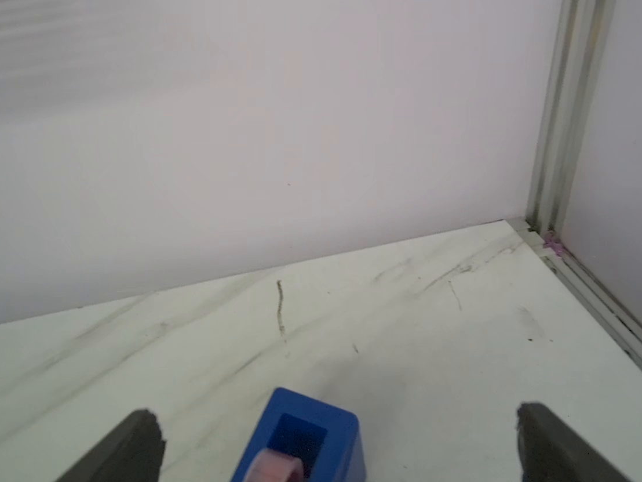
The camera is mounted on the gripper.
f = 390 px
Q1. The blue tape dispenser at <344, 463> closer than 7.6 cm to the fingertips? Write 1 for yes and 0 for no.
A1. 0

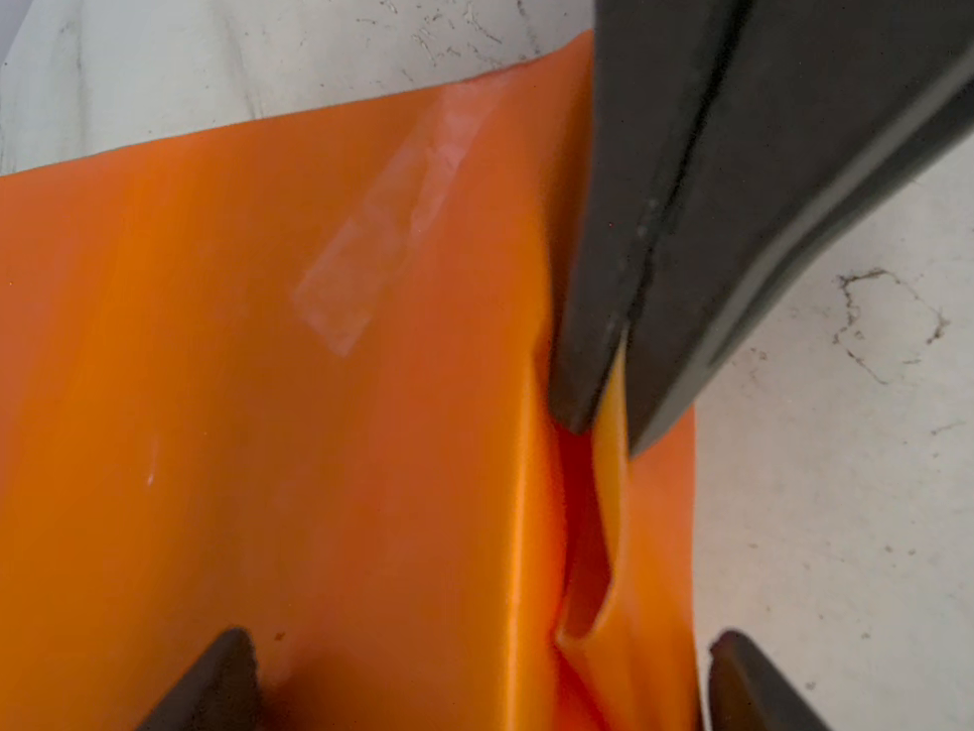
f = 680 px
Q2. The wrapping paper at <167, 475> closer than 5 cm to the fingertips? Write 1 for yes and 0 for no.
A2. 0

